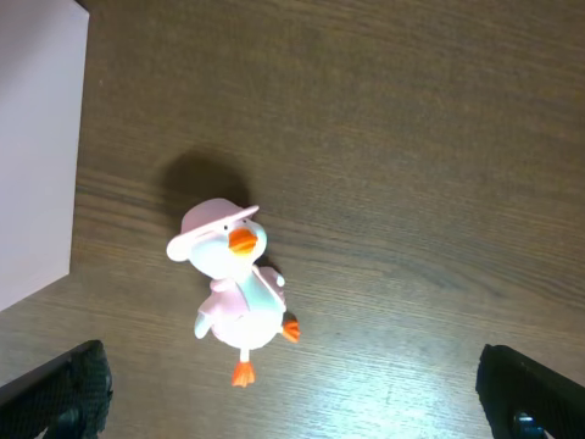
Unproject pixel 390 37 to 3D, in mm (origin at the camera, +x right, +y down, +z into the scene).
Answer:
(72, -134, 288)

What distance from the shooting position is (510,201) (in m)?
0.310

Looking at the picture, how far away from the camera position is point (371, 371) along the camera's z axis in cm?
32.1

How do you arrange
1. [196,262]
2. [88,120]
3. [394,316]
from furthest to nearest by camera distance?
1. [394,316]
2. [88,120]
3. [196,262]

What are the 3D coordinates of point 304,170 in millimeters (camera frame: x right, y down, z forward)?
(9, -37, 296)

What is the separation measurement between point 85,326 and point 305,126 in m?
0.224

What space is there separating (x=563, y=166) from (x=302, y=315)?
0.239 meters

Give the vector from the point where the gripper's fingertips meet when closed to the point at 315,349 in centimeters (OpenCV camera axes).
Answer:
(1.7, 6.9, 22.0)

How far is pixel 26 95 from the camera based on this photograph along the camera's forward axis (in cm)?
21.1

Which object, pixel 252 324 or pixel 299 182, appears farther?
pixel 299 182

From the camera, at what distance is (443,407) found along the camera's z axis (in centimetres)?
32.9

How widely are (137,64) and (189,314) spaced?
7.35 inches

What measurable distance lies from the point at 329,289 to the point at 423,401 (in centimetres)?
12.8

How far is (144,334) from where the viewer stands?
11.99 inches

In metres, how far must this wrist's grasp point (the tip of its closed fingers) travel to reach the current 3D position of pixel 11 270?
0.199

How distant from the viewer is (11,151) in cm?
20.5

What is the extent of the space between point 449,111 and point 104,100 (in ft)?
0.831

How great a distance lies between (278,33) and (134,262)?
0.651ft

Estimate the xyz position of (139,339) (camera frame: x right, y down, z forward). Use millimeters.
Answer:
(-117, 92, 305)

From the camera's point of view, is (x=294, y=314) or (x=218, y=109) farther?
(x=294, y=314)

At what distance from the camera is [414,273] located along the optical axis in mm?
312

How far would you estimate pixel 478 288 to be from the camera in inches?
12.49

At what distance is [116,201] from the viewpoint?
0.290 meters

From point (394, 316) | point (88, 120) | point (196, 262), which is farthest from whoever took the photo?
point (394, 316)

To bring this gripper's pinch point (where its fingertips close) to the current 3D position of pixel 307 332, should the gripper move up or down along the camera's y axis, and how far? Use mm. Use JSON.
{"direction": "down", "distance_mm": 55}

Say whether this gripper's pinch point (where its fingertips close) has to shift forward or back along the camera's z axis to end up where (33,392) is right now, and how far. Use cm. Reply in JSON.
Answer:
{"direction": "back", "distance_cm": 2.7}

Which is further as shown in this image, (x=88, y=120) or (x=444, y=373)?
(x=444, y=373)
